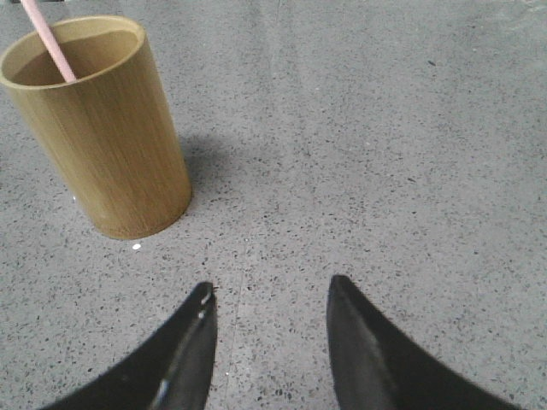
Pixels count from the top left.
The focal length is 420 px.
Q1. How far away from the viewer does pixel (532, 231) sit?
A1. The depth is 28.5 cm.

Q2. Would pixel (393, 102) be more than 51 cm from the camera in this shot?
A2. no

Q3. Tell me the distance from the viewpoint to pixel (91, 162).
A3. Maybe 24.5 cm.

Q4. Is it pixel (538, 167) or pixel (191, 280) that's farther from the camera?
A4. Pixel (538, 167) sits farther back.

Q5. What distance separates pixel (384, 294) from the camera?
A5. Around 26.2 cm.

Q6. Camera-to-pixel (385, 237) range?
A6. Depth: 29.0 cm.

